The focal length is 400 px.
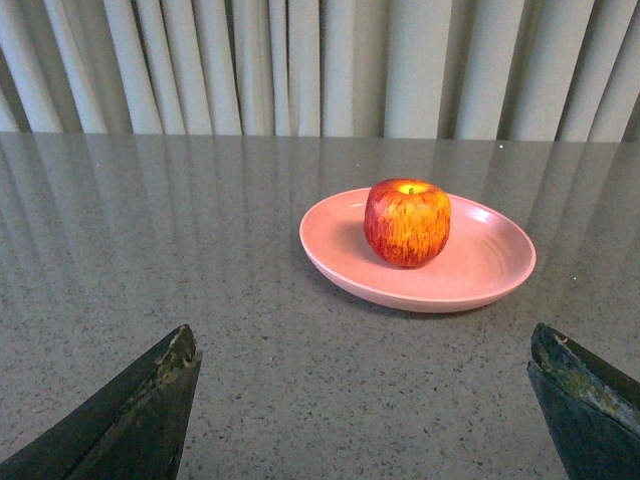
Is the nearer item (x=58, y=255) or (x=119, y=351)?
(x=119, y=351)

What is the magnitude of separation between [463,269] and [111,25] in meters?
0.647

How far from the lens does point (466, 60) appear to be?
686 mm

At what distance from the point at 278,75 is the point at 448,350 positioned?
55.0 cm

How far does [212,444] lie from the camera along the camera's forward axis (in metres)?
0.199

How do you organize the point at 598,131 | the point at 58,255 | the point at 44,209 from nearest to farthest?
the point at 58,255, the point at 44,209, the point at 598,131

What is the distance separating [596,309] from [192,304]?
0.305 m

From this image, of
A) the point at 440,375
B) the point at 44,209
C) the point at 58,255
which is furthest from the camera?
the point at 44,209

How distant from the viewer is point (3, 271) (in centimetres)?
33.3

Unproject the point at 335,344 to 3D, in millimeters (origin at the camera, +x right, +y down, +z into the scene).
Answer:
(10, 69, 262)

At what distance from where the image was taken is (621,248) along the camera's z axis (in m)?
0.385

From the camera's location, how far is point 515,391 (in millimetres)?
230

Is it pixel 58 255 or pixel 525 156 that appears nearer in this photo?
pixel 58 255

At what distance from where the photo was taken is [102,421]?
0.067 m

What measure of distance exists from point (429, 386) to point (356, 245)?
6.23 inches

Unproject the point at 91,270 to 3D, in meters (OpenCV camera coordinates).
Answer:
(-0.192, 0.026, 0.336)

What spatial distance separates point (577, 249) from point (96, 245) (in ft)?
1.496

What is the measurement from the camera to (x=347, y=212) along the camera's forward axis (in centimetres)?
40.7

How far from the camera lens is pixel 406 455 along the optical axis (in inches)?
7.66

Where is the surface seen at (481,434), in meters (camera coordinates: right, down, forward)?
(0.084, 0.101, 0.206)

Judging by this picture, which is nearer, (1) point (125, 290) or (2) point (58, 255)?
(1) point (125, 290)

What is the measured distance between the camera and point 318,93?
68.4 centimetres

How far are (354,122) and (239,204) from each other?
34.8 cm
